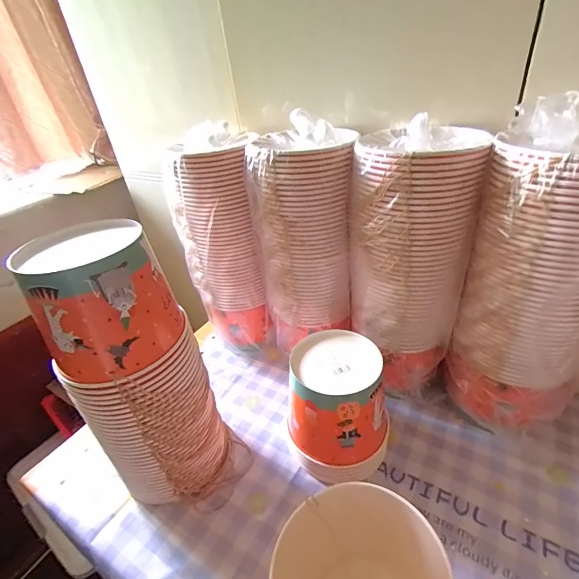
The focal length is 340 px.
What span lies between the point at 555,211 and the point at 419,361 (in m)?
0.291

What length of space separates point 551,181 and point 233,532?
0.568 metres

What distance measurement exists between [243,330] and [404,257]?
1.238 ft

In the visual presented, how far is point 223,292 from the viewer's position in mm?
671

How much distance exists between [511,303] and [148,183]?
109.3 centimetres

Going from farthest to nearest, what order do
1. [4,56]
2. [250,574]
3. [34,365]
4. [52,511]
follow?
1. [4,56]
2. [34,365]
3. [52,511]
4. [250,574]

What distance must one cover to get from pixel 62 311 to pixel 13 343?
644mm

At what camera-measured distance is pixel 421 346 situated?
543 mm

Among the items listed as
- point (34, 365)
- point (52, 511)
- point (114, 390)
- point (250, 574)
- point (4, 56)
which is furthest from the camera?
point (4, 56)

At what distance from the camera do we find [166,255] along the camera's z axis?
1.383 m

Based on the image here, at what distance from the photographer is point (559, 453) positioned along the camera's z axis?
1.710ft

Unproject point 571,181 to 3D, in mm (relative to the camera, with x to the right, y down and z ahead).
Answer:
(271, -104, 331)

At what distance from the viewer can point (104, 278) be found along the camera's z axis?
336mm

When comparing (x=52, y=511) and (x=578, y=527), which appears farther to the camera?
(x=52, y=511)

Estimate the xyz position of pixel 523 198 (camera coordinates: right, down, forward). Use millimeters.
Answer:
(243, -95, 357)

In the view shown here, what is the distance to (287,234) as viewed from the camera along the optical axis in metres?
0.534

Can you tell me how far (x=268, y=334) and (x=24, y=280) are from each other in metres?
0.502

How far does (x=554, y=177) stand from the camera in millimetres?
337

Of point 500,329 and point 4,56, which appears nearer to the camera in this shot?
point 500,329

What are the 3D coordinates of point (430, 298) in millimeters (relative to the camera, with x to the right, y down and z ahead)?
(204, 13, 499)

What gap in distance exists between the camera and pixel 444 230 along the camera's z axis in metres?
0.445

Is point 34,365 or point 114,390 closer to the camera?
point 114,390

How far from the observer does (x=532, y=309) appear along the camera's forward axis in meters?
0.403
